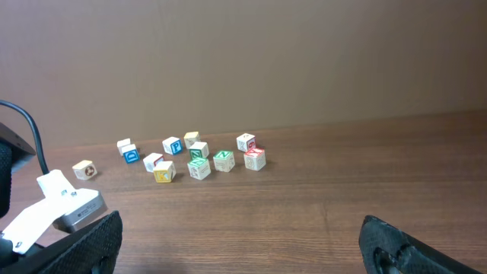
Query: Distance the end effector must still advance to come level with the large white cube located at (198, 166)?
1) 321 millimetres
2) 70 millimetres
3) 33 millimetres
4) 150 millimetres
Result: 1
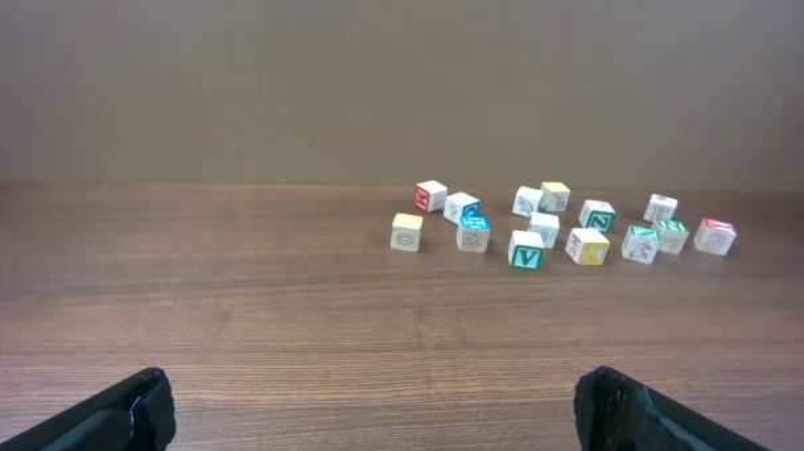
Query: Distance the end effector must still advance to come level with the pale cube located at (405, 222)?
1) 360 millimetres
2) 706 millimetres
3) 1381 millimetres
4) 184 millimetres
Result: 1
